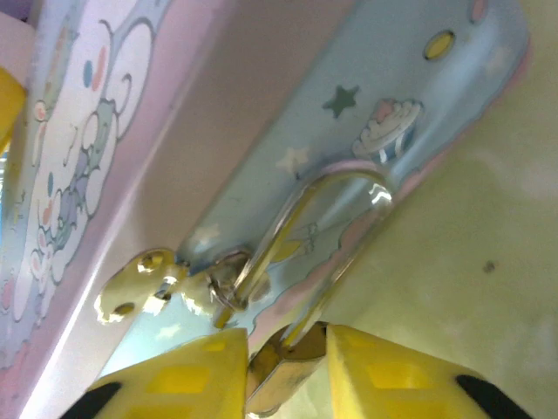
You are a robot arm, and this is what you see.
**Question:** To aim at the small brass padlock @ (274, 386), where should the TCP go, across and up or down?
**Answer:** 0.2 in to the left / 0.7 in down

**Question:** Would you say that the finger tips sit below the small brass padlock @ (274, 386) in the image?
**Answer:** no

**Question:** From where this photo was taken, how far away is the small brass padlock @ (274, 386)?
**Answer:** 4.0 in

